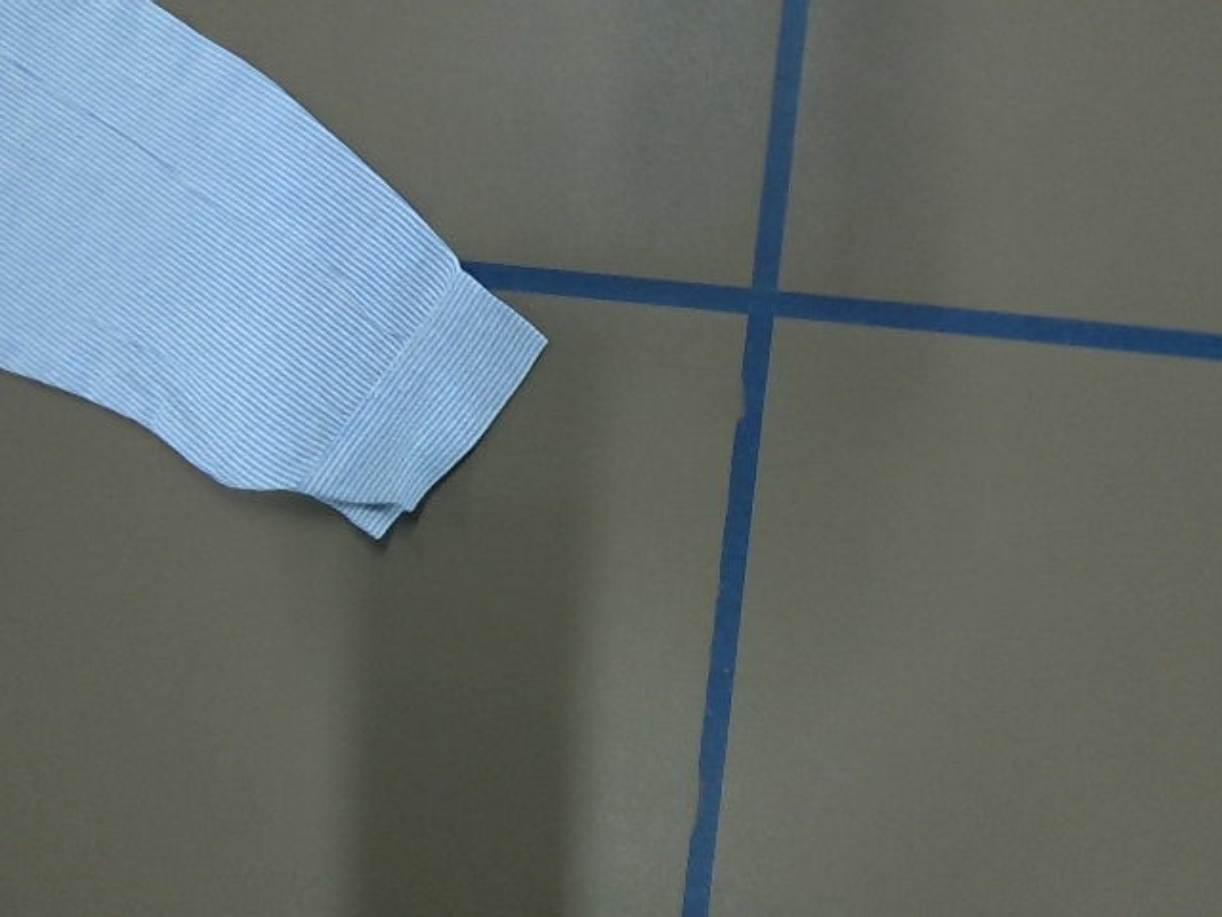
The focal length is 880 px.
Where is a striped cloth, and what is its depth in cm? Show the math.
Position in the image: (214, 276)
Edges: (117, 411), (308, 117)
Size in the image = sqrt((308 - 117)^2 + (411 - 117)^2) = 351 px
Real size: about 14.0 cm
Depth = focal length * real size / size in the image = 880 * 14.0 / 351 = 35.1 cm
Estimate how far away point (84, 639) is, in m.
0.35
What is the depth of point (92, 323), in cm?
35.5
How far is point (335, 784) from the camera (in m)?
0.35
